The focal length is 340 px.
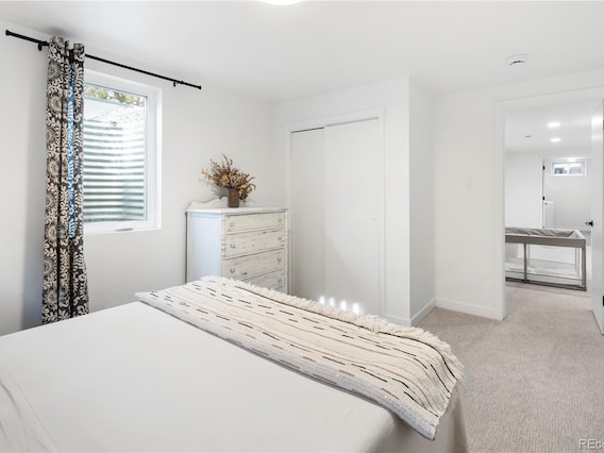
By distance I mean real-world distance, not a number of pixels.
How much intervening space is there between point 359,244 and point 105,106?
2595mm

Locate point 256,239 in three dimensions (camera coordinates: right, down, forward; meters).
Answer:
(-0.42, 0.12, 3.15)

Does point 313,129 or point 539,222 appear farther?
point 539,222

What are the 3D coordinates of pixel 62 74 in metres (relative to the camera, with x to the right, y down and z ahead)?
(-1.61, -1.02, 2.32)

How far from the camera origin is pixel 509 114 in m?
4.80

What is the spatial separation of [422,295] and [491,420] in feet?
5.52

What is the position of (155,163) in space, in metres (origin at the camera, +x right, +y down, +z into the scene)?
(-1.31, -0.57, 3.06)

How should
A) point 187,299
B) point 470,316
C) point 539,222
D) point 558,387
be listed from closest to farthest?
point 187,299, point 558,387, point 470,316, point 539,222

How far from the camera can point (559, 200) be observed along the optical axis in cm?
883

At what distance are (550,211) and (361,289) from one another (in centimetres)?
800

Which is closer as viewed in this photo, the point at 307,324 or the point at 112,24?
the point at 307,324

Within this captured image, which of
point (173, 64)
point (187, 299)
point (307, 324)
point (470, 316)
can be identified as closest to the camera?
point (307, 324)

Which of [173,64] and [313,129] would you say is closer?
[173,64]

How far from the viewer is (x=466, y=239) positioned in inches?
143

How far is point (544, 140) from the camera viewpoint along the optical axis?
6.85m

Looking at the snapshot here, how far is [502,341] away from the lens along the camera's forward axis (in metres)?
2.90

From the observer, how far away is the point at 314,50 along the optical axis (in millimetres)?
2622

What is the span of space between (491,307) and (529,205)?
6.22 meters

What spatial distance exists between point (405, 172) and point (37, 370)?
2918mm

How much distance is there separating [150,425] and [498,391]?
213cm

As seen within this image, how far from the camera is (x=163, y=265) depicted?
306cm

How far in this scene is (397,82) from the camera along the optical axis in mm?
3181

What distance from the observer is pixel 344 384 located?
1046 mm
